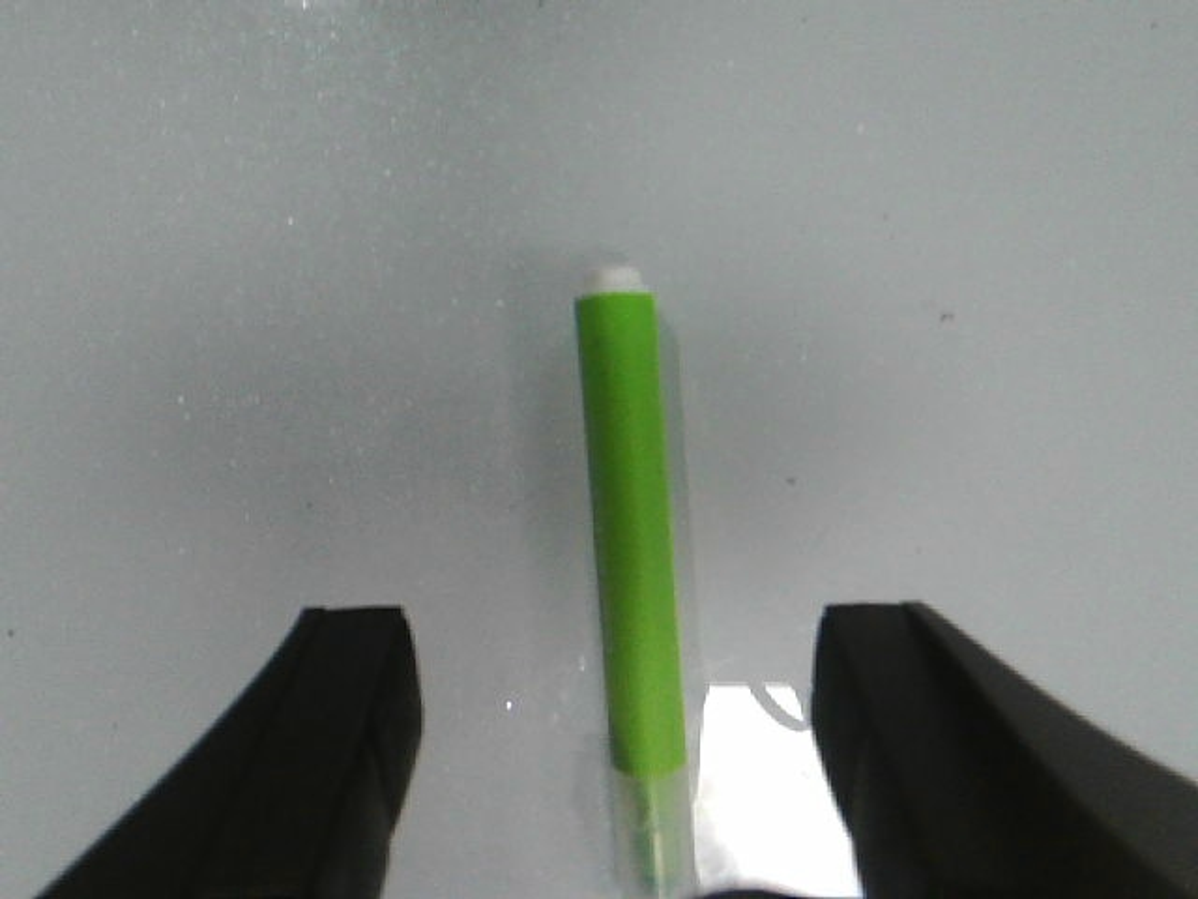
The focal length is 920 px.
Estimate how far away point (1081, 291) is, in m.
0.19
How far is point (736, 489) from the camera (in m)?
0.19
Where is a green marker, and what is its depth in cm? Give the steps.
Position in the image: (618, 317)
Edges: (599, 586), (672, 580)
Span in pixels = √((672 − 599)² + (586 − 580)²) = 73 px
True span ≈ 1.5 cm
Depth = focal length × true span / span in pixels = 920 × 1.5 / 73 = 18.9 cm
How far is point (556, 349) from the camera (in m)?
0.19
